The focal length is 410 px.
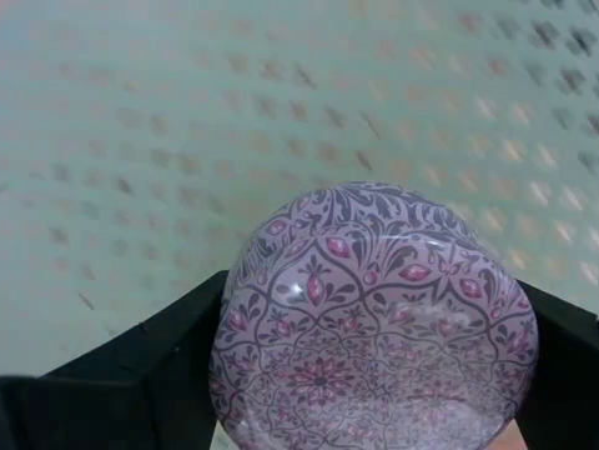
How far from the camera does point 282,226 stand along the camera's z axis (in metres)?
0.083

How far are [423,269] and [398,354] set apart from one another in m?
0.018

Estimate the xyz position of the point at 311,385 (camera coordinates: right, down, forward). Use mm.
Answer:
(2, 31, 79)

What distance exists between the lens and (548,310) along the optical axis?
77 millimetres

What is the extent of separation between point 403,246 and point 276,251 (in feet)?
0.079

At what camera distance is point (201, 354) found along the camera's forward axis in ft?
0.261

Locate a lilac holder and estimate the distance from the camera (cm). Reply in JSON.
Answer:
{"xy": [373, 318], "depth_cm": 7.2}

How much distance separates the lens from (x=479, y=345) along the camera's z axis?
0.073 metres

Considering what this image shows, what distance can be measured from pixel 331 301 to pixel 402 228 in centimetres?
1.9

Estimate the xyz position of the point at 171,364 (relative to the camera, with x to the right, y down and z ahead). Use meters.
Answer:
(-0.021, 0.023, 0.067)

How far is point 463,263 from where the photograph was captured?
0.229 feet

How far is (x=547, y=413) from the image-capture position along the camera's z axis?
74 mm

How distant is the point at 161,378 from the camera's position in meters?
0.064

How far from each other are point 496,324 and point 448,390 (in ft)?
0.056

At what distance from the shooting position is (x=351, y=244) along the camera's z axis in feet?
0.233
